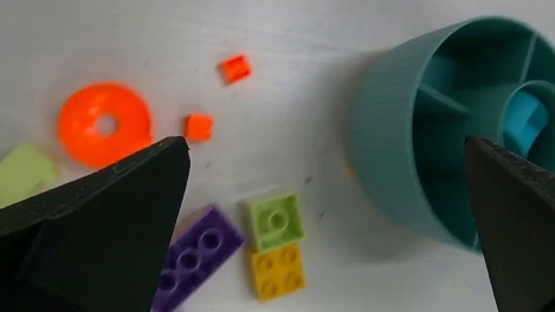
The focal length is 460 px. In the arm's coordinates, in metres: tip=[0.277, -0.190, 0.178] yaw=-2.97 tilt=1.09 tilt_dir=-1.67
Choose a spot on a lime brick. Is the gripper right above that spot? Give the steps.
Lime brick: pixel (276, 220)
Where the gripper would land: (214, 153)
Offset right in the picture ≈ 0.037 m
Offset up in the picture ≈ -0.043 m
Picture right, in the arm's axes = (cos(yaw), sin(yaw)) = (cos(-2.97), sin(-2.97)) = (-0.985, -0.171)
Picture up, in the arm's axes = (-sin(yaw), cos(yaw)) = (0.171, -0.985)
Move = offset right × picture right + offset up × picture up = 0.037 × (-0.985, -0.171) + (-0.043) × (0.171, -0.985) = (-0.044, 0.036) m
New position = tip + move = (0.277, -0.190) + (-0.044, 0.036) = (0.233, -0.154) m
Length of the move = √((-0.044)² + 0.036²) = 0.057 m
Lined up (within 0.02 m)? 0.057 ≥ 0.02, so no
